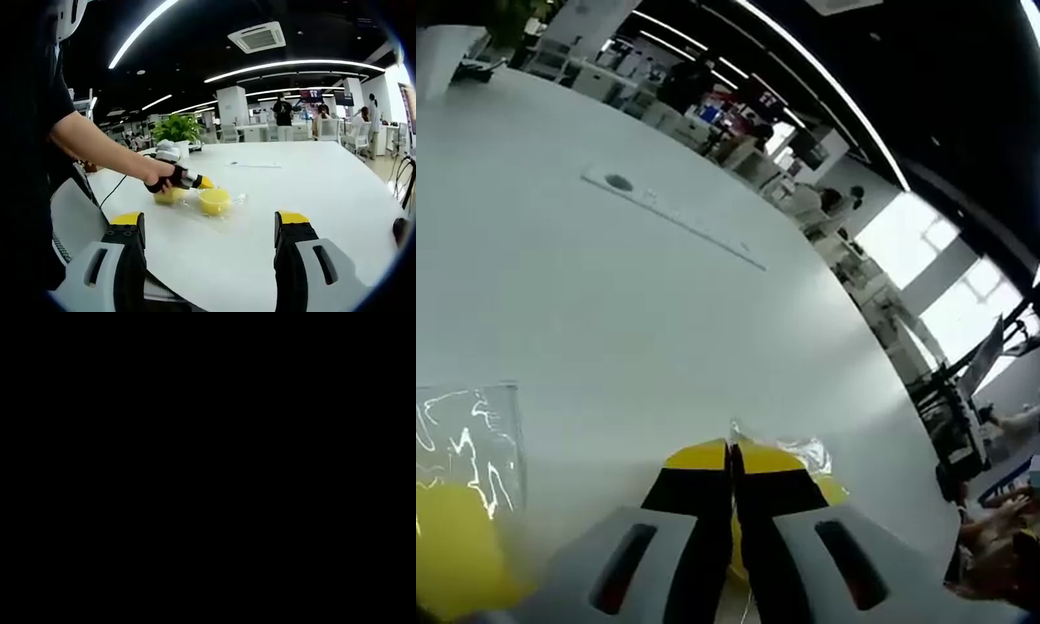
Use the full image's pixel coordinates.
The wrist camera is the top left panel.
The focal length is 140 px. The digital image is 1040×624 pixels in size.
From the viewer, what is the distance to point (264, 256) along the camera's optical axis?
16.7 centimetres

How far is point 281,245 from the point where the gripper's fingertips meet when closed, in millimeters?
73

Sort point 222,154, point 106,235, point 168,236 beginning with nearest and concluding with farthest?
1. point 106,235
2. point 168,236
3. point 222,154

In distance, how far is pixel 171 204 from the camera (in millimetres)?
393

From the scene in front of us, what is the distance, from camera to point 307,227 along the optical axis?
0.07 metres

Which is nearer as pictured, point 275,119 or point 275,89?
point 275,119

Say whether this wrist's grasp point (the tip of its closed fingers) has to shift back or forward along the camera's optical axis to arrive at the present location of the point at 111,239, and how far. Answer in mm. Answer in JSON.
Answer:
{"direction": "back", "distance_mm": 70}

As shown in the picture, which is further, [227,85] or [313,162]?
[227,85]

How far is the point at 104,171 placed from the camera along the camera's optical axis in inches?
37.76

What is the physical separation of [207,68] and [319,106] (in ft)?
10.33

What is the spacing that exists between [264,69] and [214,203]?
518.5 centimetres

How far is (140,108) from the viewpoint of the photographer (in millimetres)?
5394

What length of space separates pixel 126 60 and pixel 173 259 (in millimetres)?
3579

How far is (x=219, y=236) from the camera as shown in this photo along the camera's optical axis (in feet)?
0.79

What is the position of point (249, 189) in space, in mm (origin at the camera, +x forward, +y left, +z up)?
(414, -128, -114)

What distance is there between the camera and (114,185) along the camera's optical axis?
0.60 meters

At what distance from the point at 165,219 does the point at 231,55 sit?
12.101 ft

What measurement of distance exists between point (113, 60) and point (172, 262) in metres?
3.14

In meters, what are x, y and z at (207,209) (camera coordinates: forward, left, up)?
(0.320, 0.003, -0.136)

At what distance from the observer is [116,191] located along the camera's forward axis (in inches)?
20.71

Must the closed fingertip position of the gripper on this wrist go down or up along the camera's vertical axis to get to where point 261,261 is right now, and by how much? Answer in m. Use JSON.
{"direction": "down", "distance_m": 0.119}

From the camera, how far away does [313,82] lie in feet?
14.19

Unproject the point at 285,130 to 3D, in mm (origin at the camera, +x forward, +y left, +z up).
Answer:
(2503, -1584, 484)

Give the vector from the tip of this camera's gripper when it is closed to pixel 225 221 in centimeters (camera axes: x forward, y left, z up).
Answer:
(16.0, -2.7, -10.0)

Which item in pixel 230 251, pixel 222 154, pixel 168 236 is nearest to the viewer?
pixel 230 251

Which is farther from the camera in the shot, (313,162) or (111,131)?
(111,131)

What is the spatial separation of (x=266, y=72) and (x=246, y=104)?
1.85 metres
